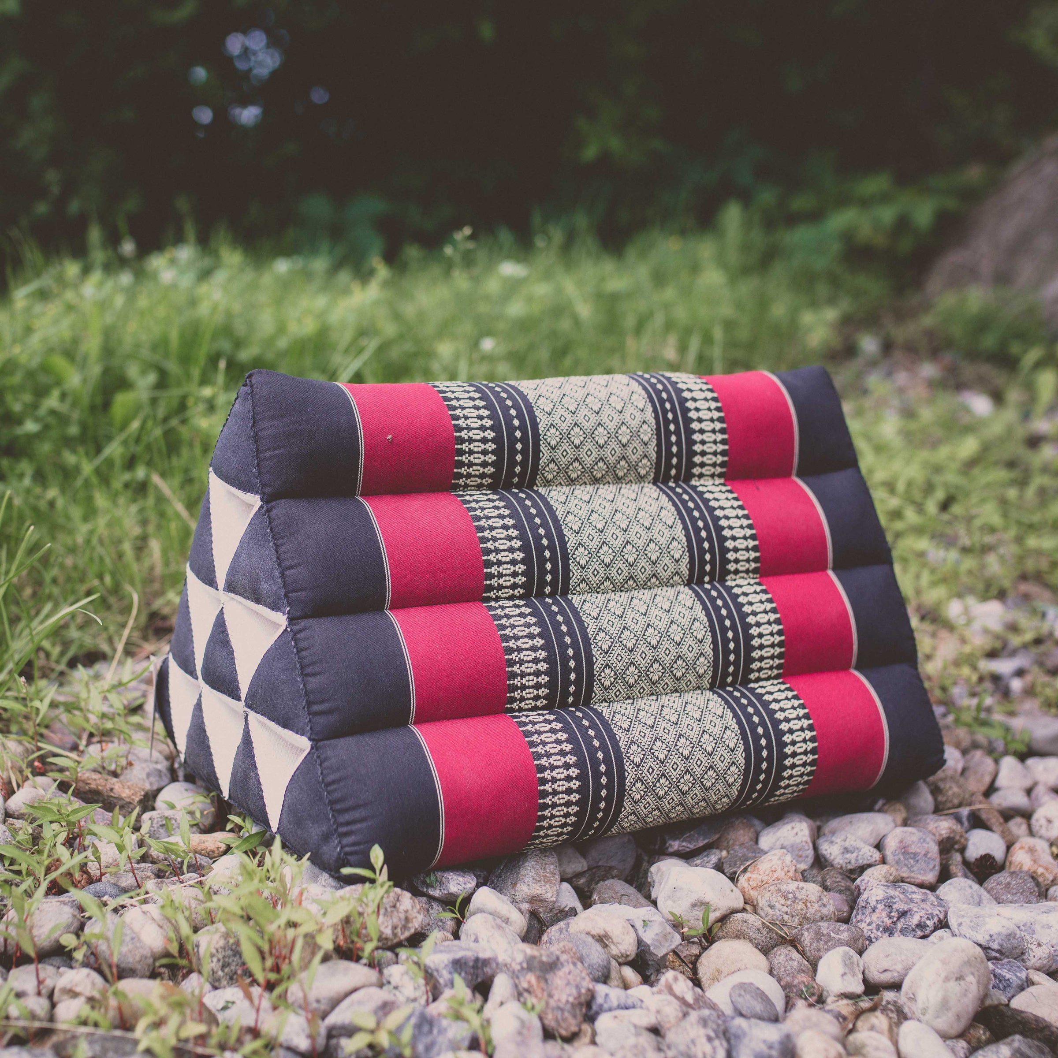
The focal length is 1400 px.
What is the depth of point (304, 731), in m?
0.929
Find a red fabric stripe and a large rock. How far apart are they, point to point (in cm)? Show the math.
Red fabric stripe: pixel (482, 786), depth: about 94.1 cm
Large rock: pixel (898, 911), depth: about 96.2 cm
Gap in the image plane: about 30.0 cm
Depth gap = 96.2 - 94.1 = 2.1 cm
Distance = sqrt(gap in the image plane^2 + depth gap^2) = sqrt(30.0^2 + 2.1^2) = 30.1 cm
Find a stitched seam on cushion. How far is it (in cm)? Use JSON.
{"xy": [293, 638], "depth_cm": 94.0}
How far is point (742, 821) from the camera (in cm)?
107.7
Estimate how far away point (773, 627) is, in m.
1.080
